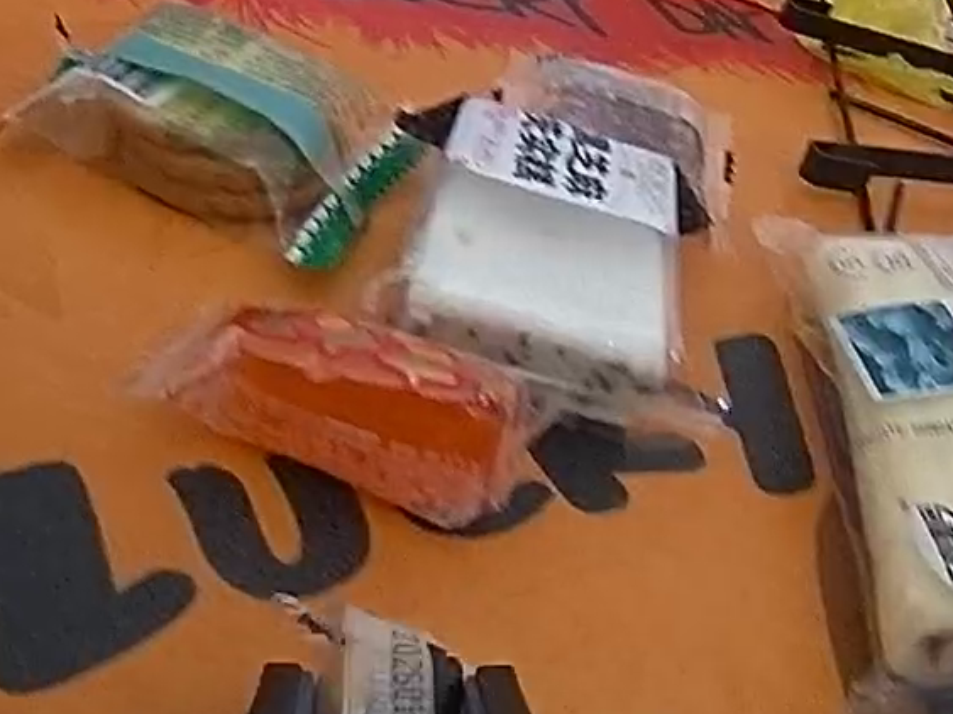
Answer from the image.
1. To look directly at the long white roll, should a person sharing the camera's viewpoint turn left or right?
right
2. If the photo were mistakenly rotated 180 degrees and then flipped top-to-bottom, which side of centre would the cracker pack at <187, 110> be on, left or right?
right
3. If the robot turned its wrist camera as little as possible so that the cracker pack at <187, 110> ended up dead centre, would it turn right or left?
left
4. Suppose the long white roll leans over sideways onto the orange pack at <356, 408>. Which side of the long white roll should be propped, right or left, camera's view?
left
5. If the white cake pack at <552, 263> and the orange pack at <356, 408> swapped places, would the white cake pack at <552, 263> end up farther right in the picture?
no
6. Viewed upside down, would the cracker pack at <187, 110> look higher in the photo than the orange pack at <356, 408>?
no
